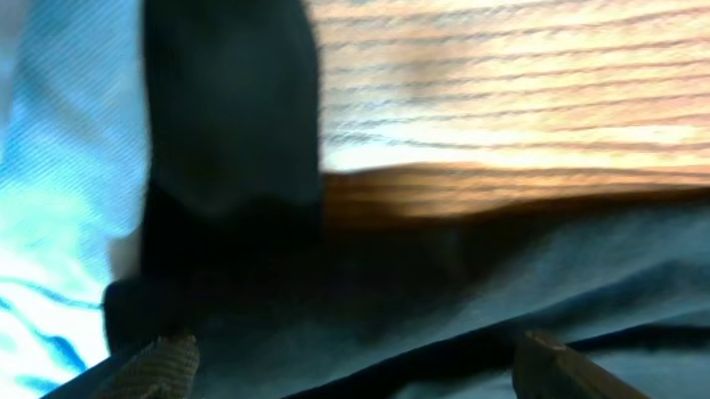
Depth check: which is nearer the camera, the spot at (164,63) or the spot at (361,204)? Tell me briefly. The spot at (164,63).
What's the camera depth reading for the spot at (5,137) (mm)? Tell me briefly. Close to 79 mm.
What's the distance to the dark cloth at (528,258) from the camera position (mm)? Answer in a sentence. It's roughly 140 mm from the lens.
